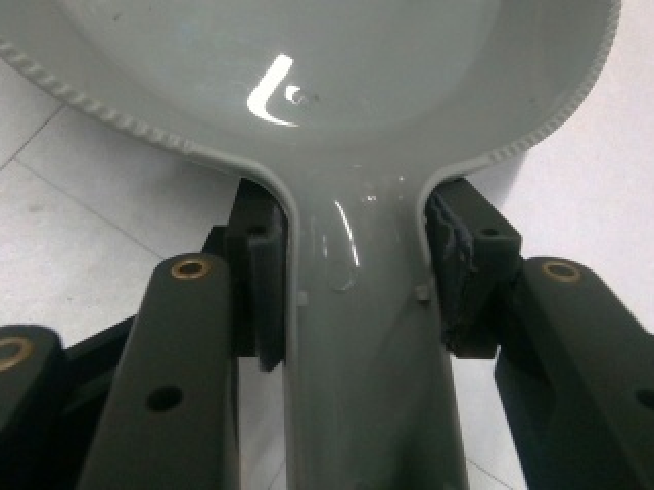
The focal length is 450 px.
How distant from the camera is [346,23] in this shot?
12.1 cm

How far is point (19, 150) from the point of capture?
104 mm

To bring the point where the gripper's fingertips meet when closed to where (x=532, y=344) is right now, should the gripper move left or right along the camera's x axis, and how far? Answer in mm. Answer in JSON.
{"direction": "right", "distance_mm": 27}

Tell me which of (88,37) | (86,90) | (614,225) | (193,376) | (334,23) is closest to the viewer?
(193,376)

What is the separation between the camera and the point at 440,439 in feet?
0.240

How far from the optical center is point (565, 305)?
0.211 feet

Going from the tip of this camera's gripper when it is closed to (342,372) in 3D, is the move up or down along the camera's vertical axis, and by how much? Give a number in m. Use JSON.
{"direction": "down", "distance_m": 0.027}

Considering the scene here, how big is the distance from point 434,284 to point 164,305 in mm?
48

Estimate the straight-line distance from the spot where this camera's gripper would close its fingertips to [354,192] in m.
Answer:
0.017

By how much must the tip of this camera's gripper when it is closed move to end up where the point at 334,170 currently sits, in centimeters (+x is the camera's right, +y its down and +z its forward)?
(-0.2, -1.2, -1.1)

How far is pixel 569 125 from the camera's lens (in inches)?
5.85

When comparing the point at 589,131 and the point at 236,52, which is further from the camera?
the point at 589,131

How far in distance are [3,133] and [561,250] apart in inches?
6.14

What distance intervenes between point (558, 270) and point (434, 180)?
29 mm

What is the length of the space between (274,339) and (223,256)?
18mm

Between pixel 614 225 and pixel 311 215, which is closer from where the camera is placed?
pixel 311 215

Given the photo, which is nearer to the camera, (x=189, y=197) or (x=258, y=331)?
(x=258, y=331)

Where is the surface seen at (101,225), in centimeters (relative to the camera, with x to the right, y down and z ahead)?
(-5.4, -0.5, 10.5)

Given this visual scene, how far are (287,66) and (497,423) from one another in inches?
4.40

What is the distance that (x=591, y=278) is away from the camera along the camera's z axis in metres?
0.071

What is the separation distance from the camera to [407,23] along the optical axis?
127mm

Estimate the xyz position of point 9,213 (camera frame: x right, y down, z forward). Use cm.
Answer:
(-7.3, -0.7, 10.0)

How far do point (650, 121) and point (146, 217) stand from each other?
17.3 centimetres

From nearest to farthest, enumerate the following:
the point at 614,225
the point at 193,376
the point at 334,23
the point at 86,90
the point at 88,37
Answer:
1. the point at 193,376
2. the point at 86,90
3. the point at 88,37
4. the point at 334,23
5. the point at 614,225

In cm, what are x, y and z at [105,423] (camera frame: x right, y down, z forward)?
(-2.3, 1.8, 4.5)

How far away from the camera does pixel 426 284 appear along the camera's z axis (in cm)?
8.4

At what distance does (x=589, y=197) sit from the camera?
0.477 ft
